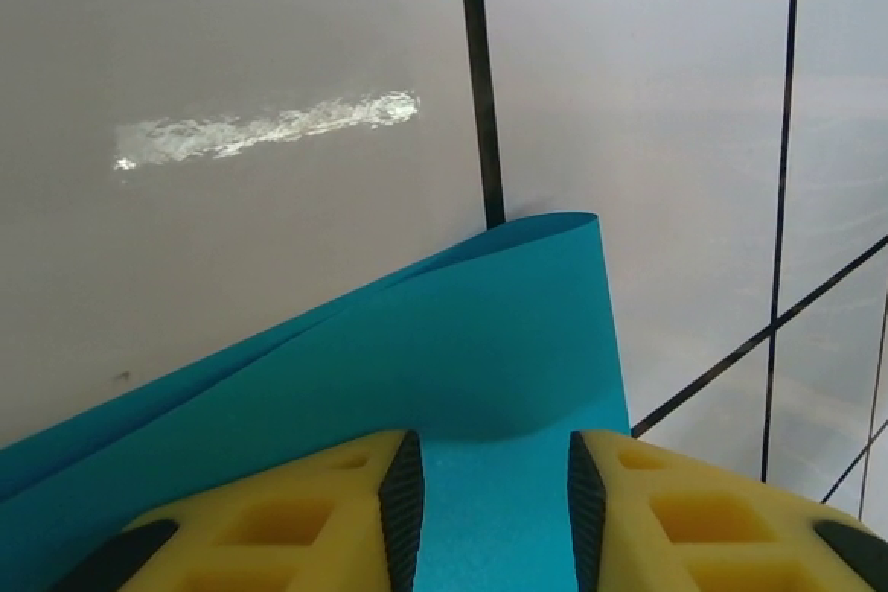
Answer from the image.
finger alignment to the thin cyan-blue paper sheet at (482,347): 0.2 cm left and 1.4 cm up
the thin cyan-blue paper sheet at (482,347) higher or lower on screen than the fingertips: higher
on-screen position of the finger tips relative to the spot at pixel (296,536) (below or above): above
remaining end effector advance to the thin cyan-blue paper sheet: 0.9 cm
